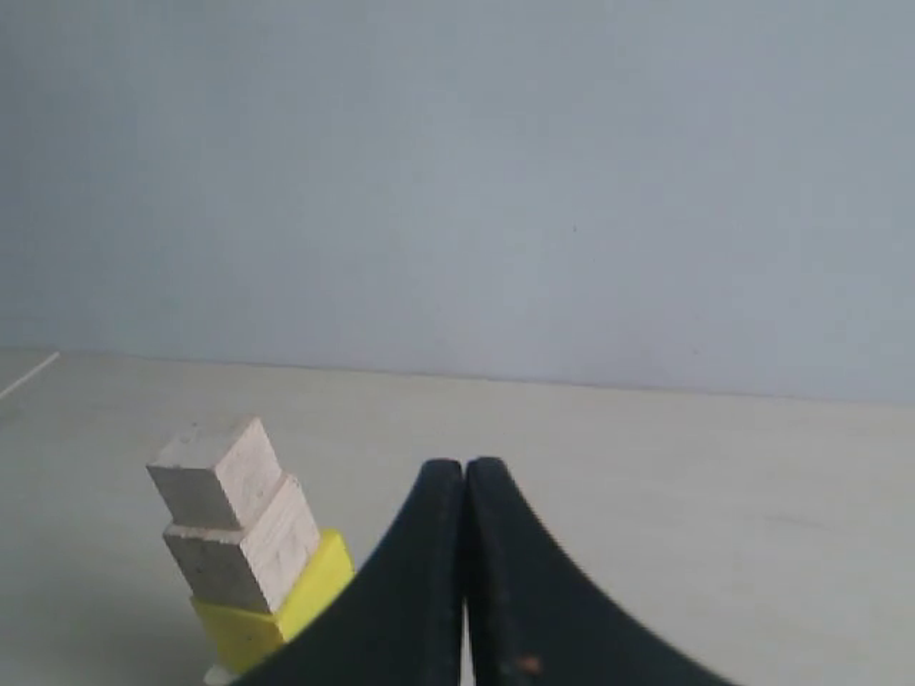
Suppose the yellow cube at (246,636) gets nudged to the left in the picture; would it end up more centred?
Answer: No
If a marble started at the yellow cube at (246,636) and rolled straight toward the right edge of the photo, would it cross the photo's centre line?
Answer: Yes
